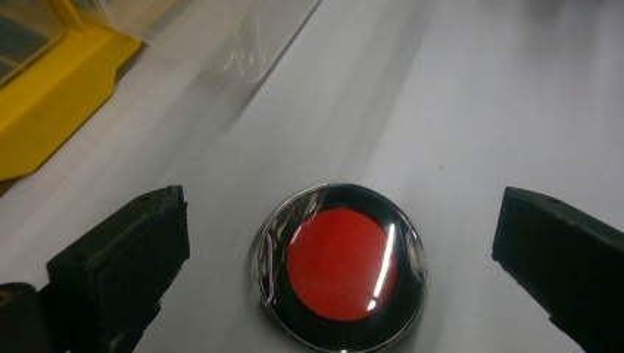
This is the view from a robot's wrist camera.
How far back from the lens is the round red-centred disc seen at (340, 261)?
0.118 meters
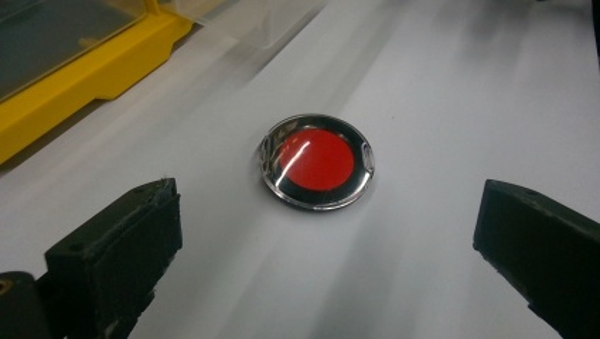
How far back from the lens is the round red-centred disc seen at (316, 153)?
0.168 meters
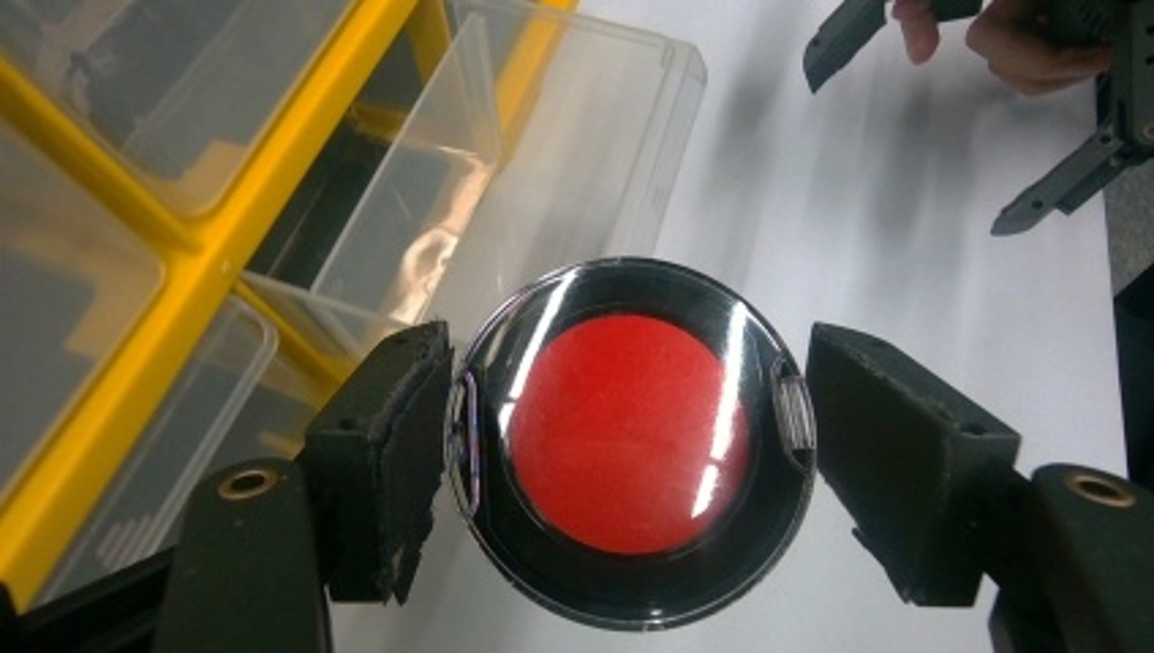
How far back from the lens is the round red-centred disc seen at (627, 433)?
0.083 meters
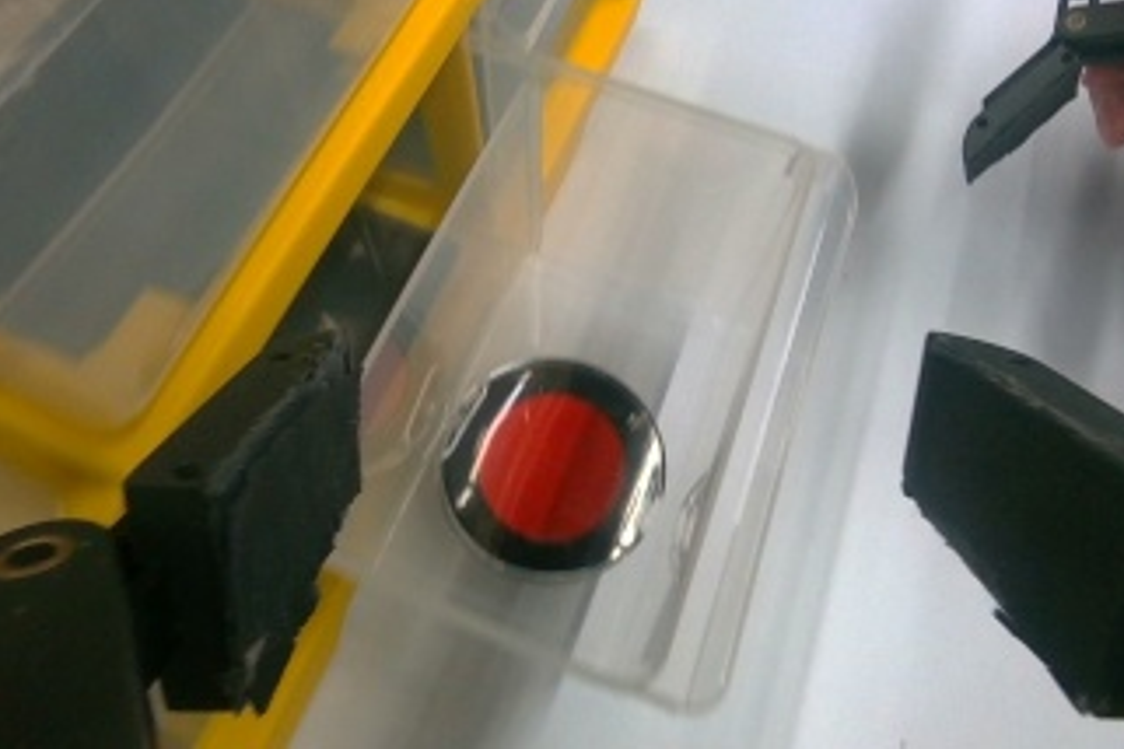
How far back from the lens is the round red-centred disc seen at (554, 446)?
0.213 meters
